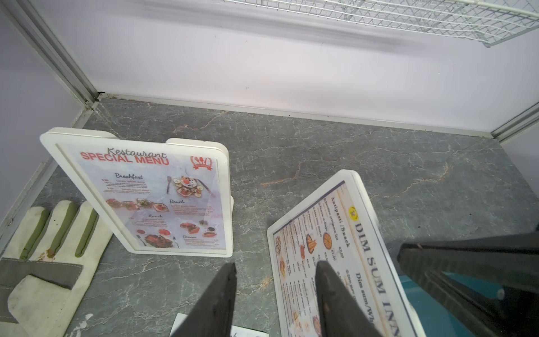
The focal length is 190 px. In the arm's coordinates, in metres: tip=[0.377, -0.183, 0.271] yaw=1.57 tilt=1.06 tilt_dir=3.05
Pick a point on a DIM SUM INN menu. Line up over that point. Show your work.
DIM SUM INN menu: at (328, 229)
Where the gripper would land: (249, 291)
Gap right in the image ≈ 0.067 m
Gap up in the image ≈ 0.043 m
Image right, in the arm's axes = (cos(yaw), sin(yaw)) = (cos(1.57), sin(1.57)) = (0.001, 1.000)
Image up, in the arm's axes = (-sin(yaw), cos(yaw)) = (-1.000, 0.001)
Move = gap right × image right + gap up × image up = 0.067 × (0.001, 1.000) + 0.043 × (-1.000, 0.001) = (-0.043, 0.067) m
Goal = tip + move = (0.377, -0.183) + (-0.043, 0.067) = (0.334, -0.116) m
Distance to move = √((-0.043)² + 0.067²) = 0.080 m
Already lined up (within 0.02 m)? 0.080 ≥ 0.02, so no
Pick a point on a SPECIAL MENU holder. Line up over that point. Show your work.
SPECIAL MENU holder: at (156, 188)
Where the gripper would land: (249, 291)
Gap right in the image ≈ -0.117 m
Gap up in the image ≈ 0.089 m
Image right, in the arm's axes = (cos(yaw), sin(yaw)) = (cos(1.57), sin(1.57)) = (0.001, 1.000)
Image up, in the arm's axes = (-sin(yaw), cos(yaw)) = (-1.000, 0.001)
Move = gap right × image right + gap up × image up = -0.117 × (0.001, 1.000) + 0.089 × (-1.000, 0.001) = (-0.089, -0.117) m
Goal = tip + move = (0.377, -0.183) + (-0.089, -0.117) = (0.288, -0.300) m
Distance to move = √((-0.089)² + (-0.117)²) = 0.147 m
Already lined up (within 0.02 m)? 0.147 ≥ 0.02, so no
